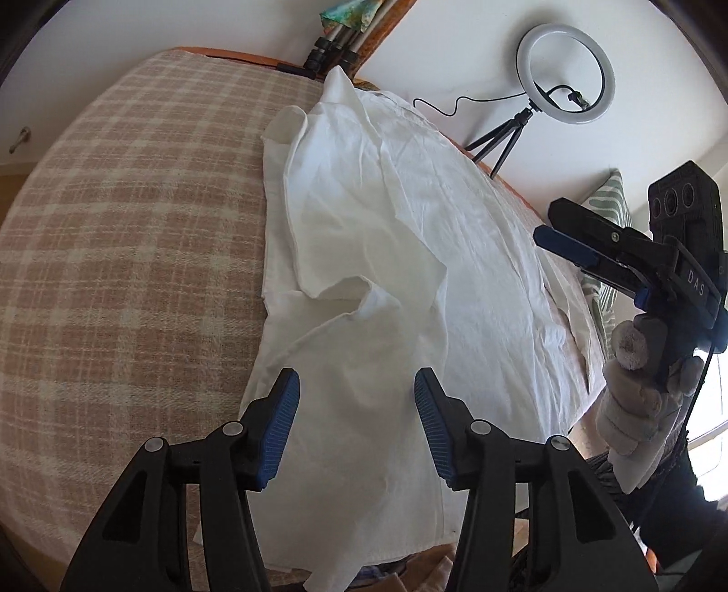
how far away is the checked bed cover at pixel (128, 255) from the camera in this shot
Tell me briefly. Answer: 0.117 m or so.
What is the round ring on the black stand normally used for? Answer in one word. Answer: Lighting
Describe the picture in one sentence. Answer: A wide-angle view from a black gripper shows a white garment lying on a brown and beige plaid surface, with a second gripper held in a gloved hand on the right.
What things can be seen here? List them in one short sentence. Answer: There is a plaid bed cover, white cloth, a ring light on a stand, a striped pillow, and two black grippers, one held by a gloved hand.
